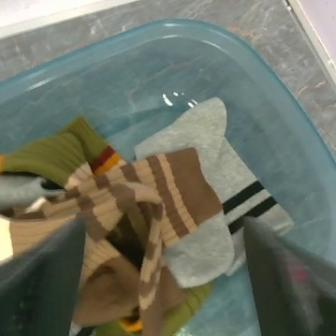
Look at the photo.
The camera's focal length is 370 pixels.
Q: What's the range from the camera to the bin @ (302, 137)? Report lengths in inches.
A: 12.0 inches
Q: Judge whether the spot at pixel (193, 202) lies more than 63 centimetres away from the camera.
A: no
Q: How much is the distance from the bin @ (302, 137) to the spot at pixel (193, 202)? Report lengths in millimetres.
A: 106 millimetres
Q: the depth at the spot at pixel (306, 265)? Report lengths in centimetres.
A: 9.2 centimetres
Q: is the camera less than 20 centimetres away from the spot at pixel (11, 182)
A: no
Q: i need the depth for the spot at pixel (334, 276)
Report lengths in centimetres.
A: 8.4 centimetres
